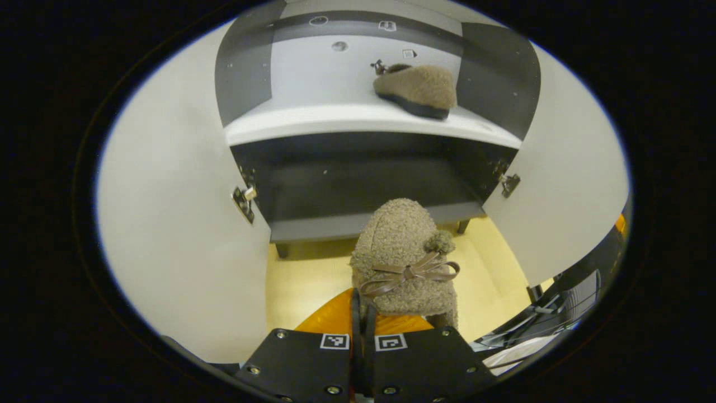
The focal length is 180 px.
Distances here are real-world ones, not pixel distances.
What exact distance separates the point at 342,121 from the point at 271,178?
26.4 cm

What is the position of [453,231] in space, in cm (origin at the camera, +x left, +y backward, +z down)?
(-25.1, -41.7, 8.0)

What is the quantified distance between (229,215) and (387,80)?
0.965ft

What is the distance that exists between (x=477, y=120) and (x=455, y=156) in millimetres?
172

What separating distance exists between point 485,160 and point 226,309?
1.714 ft

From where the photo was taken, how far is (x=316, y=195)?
13.61 inches

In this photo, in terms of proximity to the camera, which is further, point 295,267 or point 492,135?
point 295,267

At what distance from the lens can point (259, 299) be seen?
7.28 inches

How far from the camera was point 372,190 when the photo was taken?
1.174 ft

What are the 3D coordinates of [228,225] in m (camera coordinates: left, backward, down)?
(0.142, -0.157, 0.026)

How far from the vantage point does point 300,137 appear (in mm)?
407

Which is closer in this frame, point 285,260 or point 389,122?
point 389,122

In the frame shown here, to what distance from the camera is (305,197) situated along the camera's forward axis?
0.341 m

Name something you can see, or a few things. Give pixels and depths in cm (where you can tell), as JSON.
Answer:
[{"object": "white shelf", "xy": [314, 120], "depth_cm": 16.5}, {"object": "wooden floor", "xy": [302, 279], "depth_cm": 32.8}, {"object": "fuzzy brown shoe", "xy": [404, 258]}, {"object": "shoe cabinet", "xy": [358, 126], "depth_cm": 17.7}]

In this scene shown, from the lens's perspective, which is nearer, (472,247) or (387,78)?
(387,78)

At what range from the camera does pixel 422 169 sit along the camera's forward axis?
41.8 centimetres

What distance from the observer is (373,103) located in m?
0.234

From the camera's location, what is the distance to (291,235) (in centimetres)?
27.6
